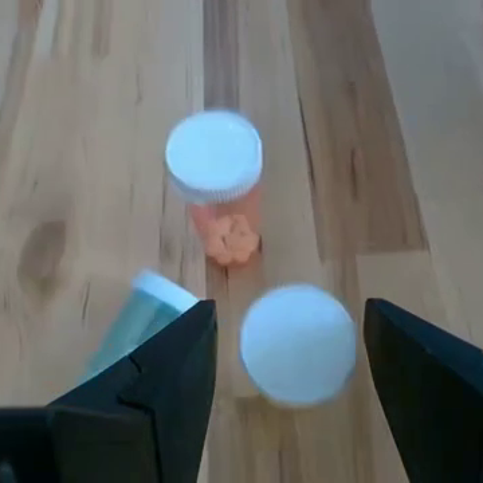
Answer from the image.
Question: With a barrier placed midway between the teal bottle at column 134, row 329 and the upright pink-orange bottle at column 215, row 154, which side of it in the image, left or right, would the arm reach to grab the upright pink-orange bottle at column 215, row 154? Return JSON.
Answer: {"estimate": "right"}

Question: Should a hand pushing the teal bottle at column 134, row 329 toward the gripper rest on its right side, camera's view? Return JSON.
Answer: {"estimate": "no"}

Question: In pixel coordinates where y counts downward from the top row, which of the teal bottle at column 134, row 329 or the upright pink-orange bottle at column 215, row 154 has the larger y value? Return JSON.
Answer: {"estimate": "the teal bottle"}

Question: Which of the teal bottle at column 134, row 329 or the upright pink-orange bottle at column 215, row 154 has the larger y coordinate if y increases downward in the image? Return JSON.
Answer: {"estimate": "the teal bottle"}

